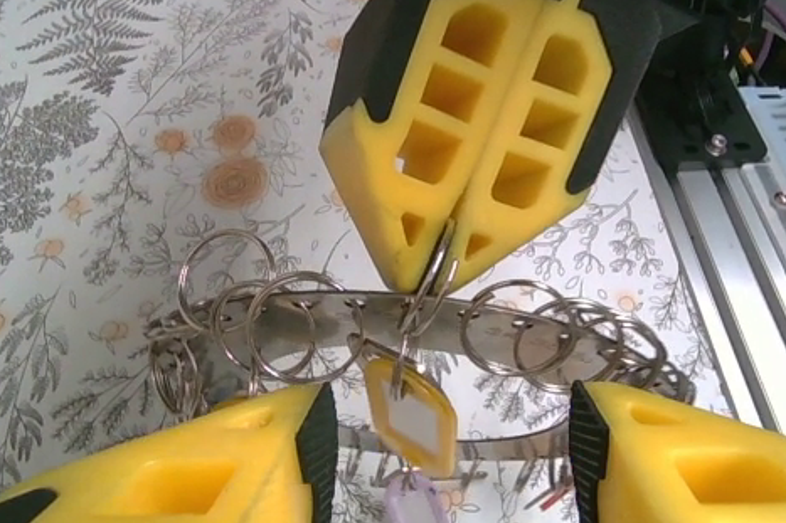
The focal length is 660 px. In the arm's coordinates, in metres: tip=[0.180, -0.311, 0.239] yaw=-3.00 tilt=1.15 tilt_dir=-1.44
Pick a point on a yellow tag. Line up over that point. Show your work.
Yellow tag: at (411, 414)
Spot straight below the gripper: (451, 480)
Error right in the picture ≈ -0.007 m
Error up in the picture ≈ 0.011 m
Picture right, in the arm's axes = (cos(yaw), sin(yaw)) = (cos(-3.00), sin(-3.00)) = (-0.990, -0.141)
Picture up, in the arm's axes = (-sin(yaw), cos(yaw)) = (0.141, -0.990)
Move = error right · picture right + error up · picture up = -0.007 · (-0.990, -0.141) + 0.011 · (0.141, -0.990) = (0.008, -0.010) m
New position = tip + move = (0.180, -0.311) + (0.008, -0.010) = (0.188, -0.321) m
Distance to move = √(0.008² + (-0.010)²) = 0.013 m
Lined up before the move (within 0.02 m)? 0.013 < 0.02, so yes
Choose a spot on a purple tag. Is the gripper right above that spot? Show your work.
Purple tag: at (423, 518)
Spot straight below the gripper: (451, 480)
Error right in the picture ≈ -0.009 m
Error up in the picture ≈ 0.035 m, ignoring height (the point only appears below the landing spot because of the viewpoint)
Picture right, in the arm's axes = (cos(yaw), sin(yaw)) = (cos(-3.00), sin(-3.00)) = (-0.990, -0.141)
Picture up, in the arm's axes = (-sin(yaw), cos(yaw)) = (0.141, -0.990)
Move = error right · picture right + error up · picture up = -0.009 · (-0.990, -0.141) + 0.035 · (0.141, -0.990) = (0.014, -0.033) m
New position = tip + move = (0.180, -0.311) + (0.014, -0.033) = (0.194, -0.344) m
Distance to move = √(0.014² + (-0.033)²) = 0.036 m
Lined up (within 0.02 m)? 0.036 ≥ 0.02, so no
